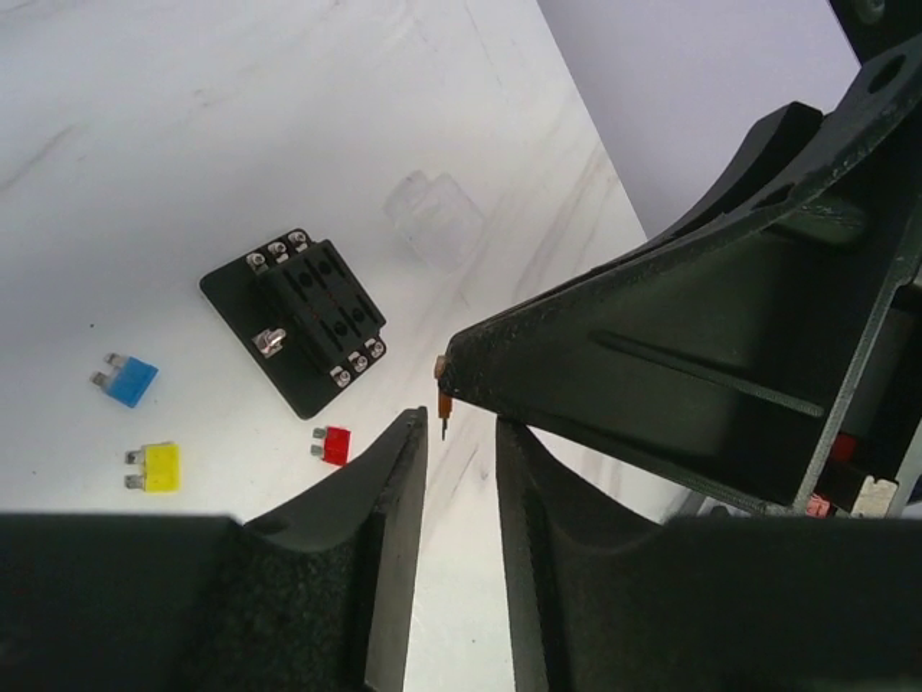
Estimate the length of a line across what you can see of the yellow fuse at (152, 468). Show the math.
Physical size ≈ 1.9 cm
Edges: (152, 444), (152, 492)
Size in the image = 492 − 444 = 48 px
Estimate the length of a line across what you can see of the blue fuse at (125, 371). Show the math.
Physical size ≈ 1.8 cm
Edges: (111, 396), (134, 358)
Size in the image = √((134 − 111)² + (396 − 358)²) = 44 px
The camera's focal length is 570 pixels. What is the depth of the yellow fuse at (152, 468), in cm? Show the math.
Distance from the camera = focal length × physical size ÷ size in the image = 570 × 1.9 ÷ 48 = 22.6 cm
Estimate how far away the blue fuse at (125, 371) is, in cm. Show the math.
Distance from the camera = focal length × physical size ÷ size in the image = 570 × 1.8 ÷ 44 = 23.3 cm
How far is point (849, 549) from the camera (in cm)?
3.2
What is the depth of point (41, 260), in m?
0.224
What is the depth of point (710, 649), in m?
0.029
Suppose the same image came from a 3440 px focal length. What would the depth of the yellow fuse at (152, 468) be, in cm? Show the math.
Distance from the camera = focal length × physical size ÷ size in the image = 3440 × 1.9 ÷ 48 = 136.2 cm
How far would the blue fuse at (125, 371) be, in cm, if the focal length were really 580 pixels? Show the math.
Distance from the camera = focal length × physical size ÷ size in the image = 580 × 1.8 ÷ 44 = 23.7 cm
